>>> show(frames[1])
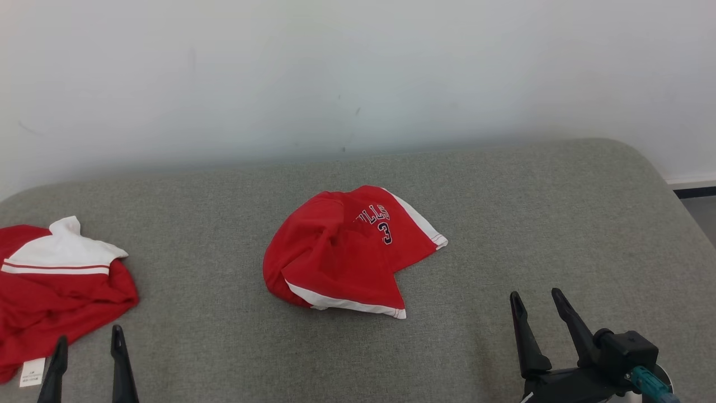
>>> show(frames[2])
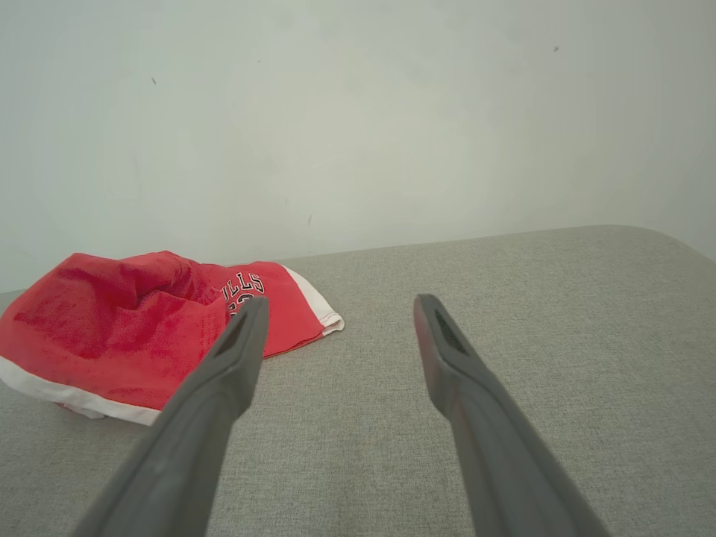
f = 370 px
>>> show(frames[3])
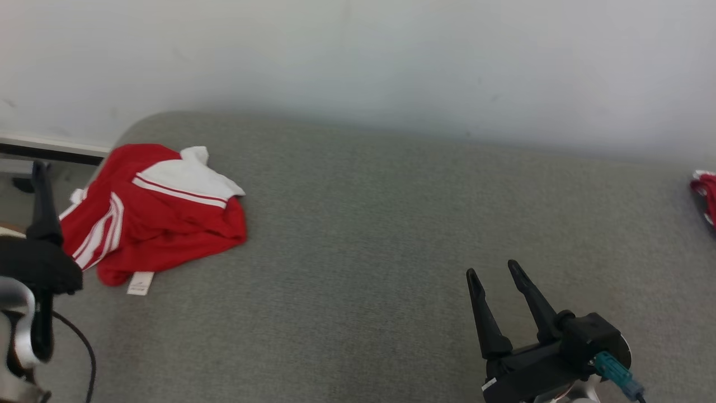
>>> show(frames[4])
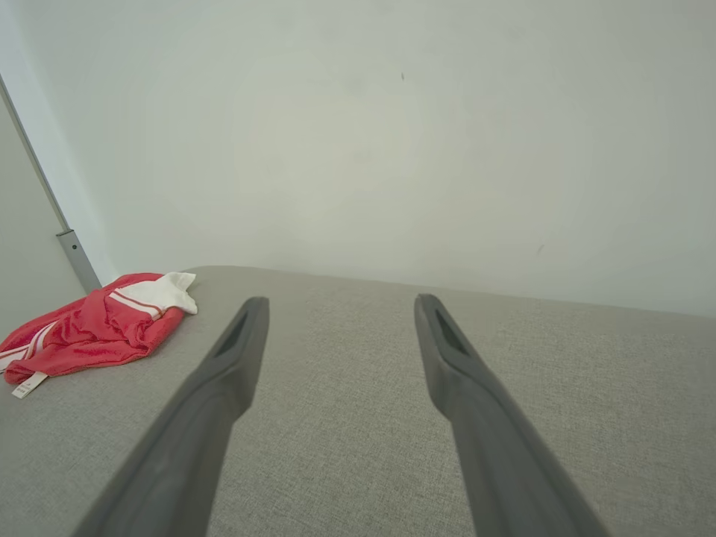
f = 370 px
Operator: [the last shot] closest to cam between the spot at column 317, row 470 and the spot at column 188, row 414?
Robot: The spot at column 188, row 414.
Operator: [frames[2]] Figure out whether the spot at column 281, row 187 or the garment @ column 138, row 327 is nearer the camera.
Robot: The garment @ column 138, row 327.
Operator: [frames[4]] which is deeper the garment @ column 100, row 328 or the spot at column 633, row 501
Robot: The garment @ column 100, row 328.
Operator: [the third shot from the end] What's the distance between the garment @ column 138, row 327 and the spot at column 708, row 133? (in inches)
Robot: About 30.6 inches.
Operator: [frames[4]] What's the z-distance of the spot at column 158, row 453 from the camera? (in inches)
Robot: About 2.4 inches.
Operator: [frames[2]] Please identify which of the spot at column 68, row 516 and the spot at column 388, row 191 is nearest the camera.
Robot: The spot at column 68, row 516.
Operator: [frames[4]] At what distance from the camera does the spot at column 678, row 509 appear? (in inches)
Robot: About 6.8 inches.
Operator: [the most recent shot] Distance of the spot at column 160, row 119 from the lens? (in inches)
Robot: About 30.2 inches.
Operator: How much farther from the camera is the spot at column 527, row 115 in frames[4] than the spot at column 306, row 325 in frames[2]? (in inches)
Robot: 5.7 inches.
